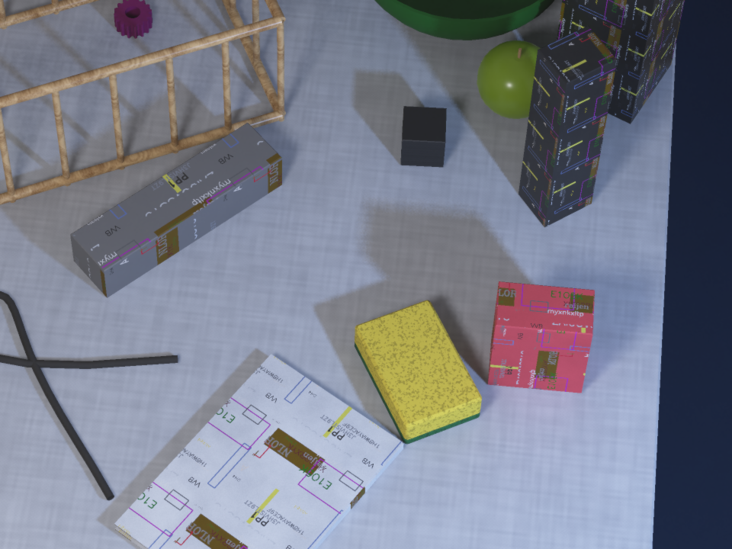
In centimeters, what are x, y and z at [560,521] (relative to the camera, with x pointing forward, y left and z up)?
(180.7, -14.3, -18.3)

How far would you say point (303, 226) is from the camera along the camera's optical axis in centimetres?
194.6

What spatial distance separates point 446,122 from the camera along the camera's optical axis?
6.581 ft

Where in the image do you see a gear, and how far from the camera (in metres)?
(133, 18), 2.038 metres

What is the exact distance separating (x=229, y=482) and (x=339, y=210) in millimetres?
264

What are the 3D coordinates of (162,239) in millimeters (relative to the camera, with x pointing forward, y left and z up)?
(1898, 158, 28)

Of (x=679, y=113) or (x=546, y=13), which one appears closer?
(x=546, y=13)

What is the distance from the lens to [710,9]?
3.006m

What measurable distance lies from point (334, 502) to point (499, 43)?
46.1 centimetres

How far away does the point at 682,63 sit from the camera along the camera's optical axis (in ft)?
9.707

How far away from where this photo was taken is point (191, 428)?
184.2 cm

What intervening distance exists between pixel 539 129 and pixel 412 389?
0.224m

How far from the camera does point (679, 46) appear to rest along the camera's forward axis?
117.07 inches

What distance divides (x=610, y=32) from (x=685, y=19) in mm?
1088

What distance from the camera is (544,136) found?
1.871m

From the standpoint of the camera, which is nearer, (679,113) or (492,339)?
(492,339)

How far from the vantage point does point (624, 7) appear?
1901 mm

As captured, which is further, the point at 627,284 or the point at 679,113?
the point at 679,113
